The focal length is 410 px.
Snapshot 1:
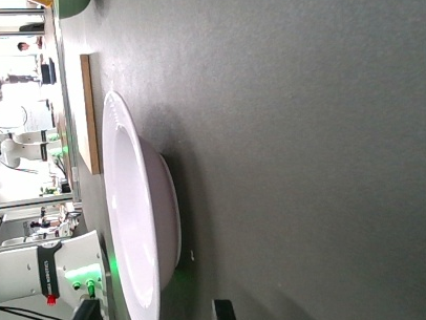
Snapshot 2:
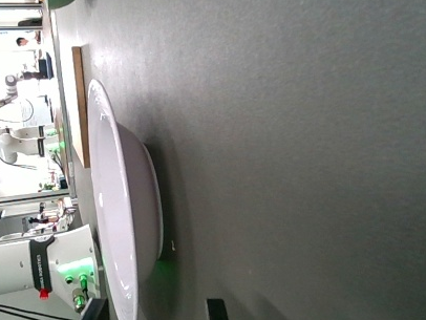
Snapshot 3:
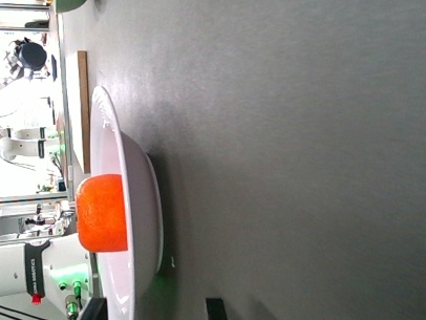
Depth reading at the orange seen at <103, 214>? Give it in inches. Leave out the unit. 12.0
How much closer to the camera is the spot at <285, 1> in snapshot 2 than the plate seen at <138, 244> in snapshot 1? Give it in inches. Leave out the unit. 10.2
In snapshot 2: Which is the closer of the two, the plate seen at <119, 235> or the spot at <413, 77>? spot at <413, 77>
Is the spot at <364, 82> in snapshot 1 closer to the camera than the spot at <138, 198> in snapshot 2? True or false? True.
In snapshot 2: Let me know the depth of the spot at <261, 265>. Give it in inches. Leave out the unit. 6.7
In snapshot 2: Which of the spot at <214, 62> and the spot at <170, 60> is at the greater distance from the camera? spot at <170, 60>
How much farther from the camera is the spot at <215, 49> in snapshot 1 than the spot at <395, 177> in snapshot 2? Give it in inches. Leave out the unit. 4.7
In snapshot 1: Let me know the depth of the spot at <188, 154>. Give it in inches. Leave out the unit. 11.0
